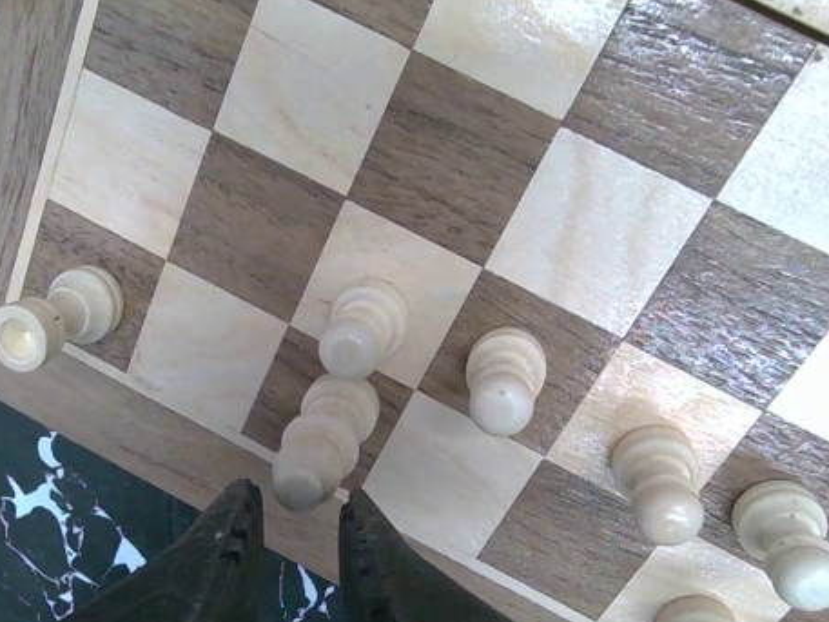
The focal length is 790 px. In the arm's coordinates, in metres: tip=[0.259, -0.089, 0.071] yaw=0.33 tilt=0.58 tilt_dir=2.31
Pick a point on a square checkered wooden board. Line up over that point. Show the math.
Square checkered wooden board: at (630, 176)
Spot straight below the gripper: (296, 503)
Gap right in the picture ≈ 0.055 m
Gap up in the picture ≈ 0.059 m
Picture right, in the arm's axes = (cos(yaw), sin(yaw)) = (cos(0.33), sin(0.33)) = (0.946, 0.324)
Picture up, in the arm's axes = (-sin(yaw), cos(yaw)) = (-0.324, 0.946)
Move = gap right * picture right + gap up * picture up = 0.055 * (0.946, 0.324) + 0.059 * (-0.324, 0.946) = (0.033, 0.074) m
Goal = tip + move = (0.259, -0.089) + (0.033, 0.074) = (0.292, -0.015) m
Length of the move = sqrt(0.033^2 + 0.074^2) = 0.081 m
Lined up before the move (within 0.02 m)? 0.081 >= 0.02, so no
